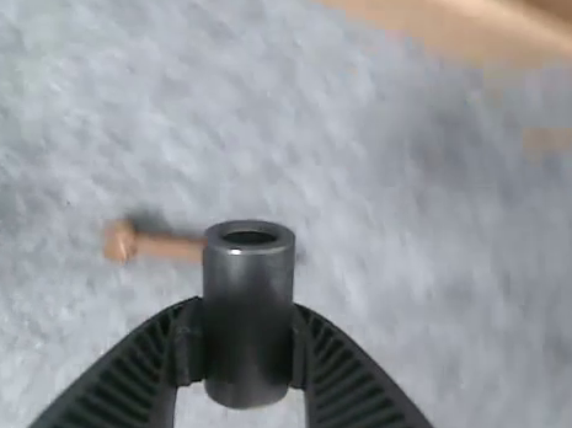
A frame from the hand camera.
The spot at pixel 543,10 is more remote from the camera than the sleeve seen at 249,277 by 0.08 meters.
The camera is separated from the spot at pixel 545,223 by 0.23 meters.
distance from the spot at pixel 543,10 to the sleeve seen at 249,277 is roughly 0.15 meters
